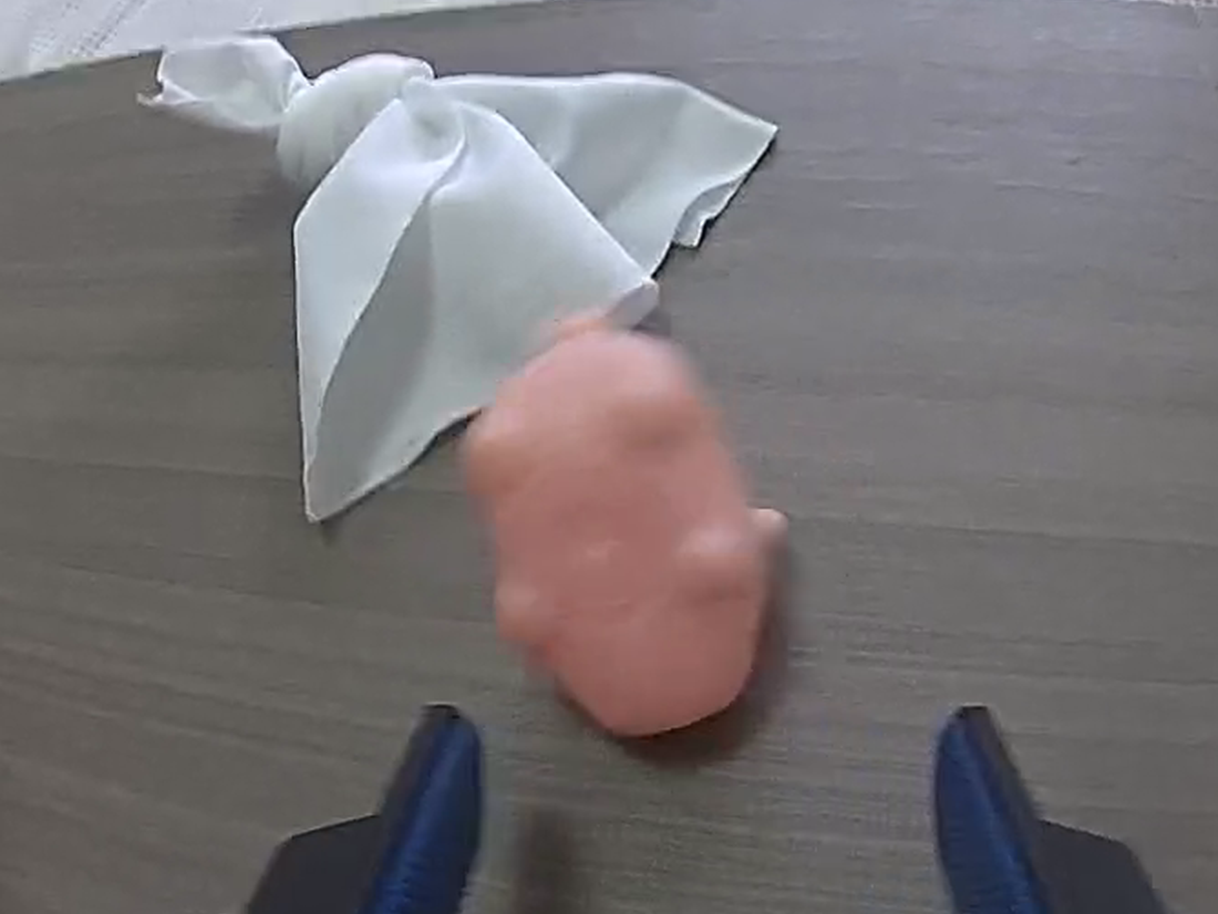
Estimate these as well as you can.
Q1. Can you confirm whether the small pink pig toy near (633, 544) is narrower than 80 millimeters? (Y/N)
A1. Y.

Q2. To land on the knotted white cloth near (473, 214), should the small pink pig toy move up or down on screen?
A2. Up.

